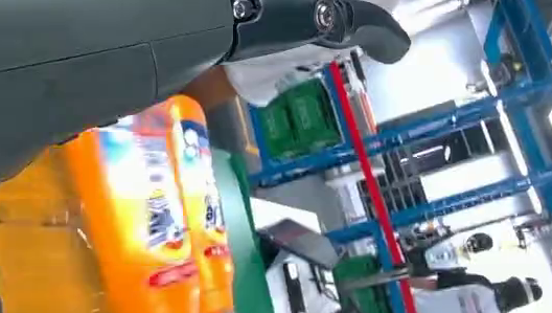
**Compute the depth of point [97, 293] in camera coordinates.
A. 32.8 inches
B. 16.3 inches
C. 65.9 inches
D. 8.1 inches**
B

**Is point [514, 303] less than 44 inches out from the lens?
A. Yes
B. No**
B

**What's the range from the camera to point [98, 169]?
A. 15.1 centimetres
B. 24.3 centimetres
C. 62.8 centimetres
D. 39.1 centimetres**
D

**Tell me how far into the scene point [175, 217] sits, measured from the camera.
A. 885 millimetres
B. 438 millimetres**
B

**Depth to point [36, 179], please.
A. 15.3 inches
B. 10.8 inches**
A

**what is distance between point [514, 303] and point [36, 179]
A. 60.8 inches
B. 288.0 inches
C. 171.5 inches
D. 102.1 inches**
D

